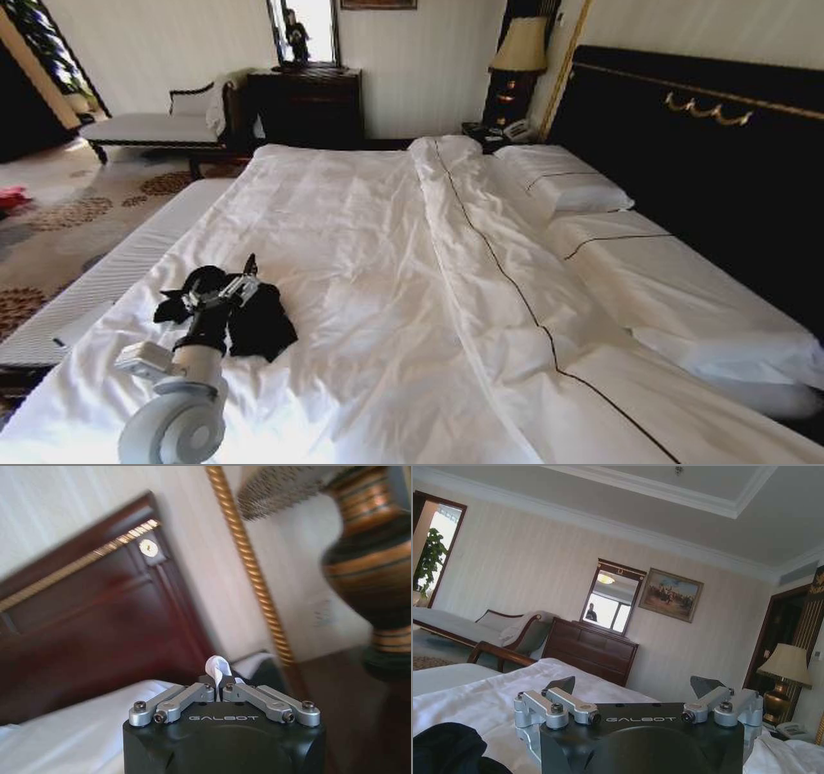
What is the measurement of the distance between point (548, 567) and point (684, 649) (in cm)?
233.0

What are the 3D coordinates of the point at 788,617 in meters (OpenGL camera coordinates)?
(2.213, 0.076, -3.276)

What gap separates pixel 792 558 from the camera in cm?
309.5

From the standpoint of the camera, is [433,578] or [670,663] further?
[433,578]

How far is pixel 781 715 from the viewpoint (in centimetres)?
220.3

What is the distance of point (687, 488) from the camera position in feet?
8.62

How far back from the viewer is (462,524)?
3918 mm

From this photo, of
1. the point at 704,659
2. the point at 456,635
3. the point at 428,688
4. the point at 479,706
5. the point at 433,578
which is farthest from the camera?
the point at 433,578

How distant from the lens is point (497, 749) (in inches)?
23.18

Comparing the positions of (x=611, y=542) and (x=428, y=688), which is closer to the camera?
(x=428, y=688)

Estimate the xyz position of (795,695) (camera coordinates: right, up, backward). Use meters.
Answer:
(1.650, -0.678, -2.342)

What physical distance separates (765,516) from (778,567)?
4.065ft

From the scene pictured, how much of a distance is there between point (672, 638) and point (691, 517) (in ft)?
5.27

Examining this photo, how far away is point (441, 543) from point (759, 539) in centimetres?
534.6

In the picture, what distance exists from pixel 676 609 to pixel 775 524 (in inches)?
60.91

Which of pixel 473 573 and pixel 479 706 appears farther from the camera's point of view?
pixel 473 573

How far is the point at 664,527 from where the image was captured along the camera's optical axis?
339.2 cm

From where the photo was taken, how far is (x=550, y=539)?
381.3 cm

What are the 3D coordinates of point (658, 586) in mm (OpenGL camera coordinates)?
(564, 529, -3653)

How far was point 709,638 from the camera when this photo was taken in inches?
139.88

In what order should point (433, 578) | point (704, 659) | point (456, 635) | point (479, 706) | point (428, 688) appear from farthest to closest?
point (433, 578)
point (704, 659)
point (456, 635)
point (428, 688)
point (479, 706)

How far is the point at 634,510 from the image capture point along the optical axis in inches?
125.83

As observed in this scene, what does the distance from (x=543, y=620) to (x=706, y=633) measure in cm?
220.4
